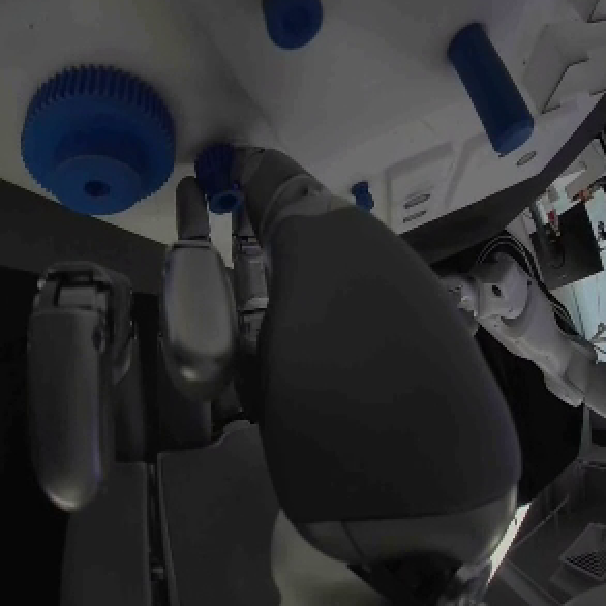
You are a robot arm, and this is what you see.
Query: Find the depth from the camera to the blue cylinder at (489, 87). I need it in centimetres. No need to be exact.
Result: About 7cm.
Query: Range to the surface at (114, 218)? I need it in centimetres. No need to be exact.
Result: About 13cm.
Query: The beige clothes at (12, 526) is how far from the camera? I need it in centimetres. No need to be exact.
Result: No beige clothes in view, so I can't say.
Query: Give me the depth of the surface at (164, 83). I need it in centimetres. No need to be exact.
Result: About 8cm.
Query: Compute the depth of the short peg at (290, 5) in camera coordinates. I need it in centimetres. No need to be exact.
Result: About 5cm.
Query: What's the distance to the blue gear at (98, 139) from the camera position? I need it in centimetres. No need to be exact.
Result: About 7cm.
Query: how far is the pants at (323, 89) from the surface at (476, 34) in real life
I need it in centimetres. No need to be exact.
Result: I can't spot any pants.
